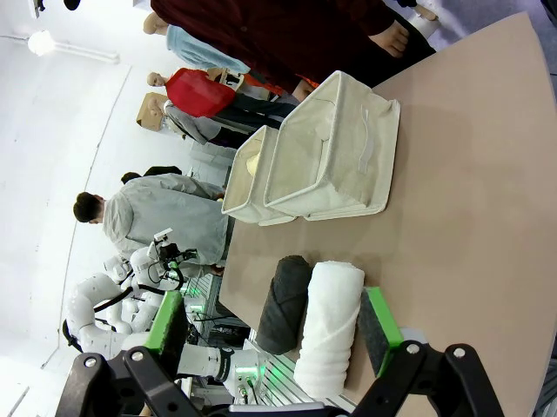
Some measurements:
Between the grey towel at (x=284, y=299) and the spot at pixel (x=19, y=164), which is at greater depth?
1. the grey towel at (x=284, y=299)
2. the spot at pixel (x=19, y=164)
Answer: 2
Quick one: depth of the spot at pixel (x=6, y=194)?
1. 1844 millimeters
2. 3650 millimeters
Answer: 2
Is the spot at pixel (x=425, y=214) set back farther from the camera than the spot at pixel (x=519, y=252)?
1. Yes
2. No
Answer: 1
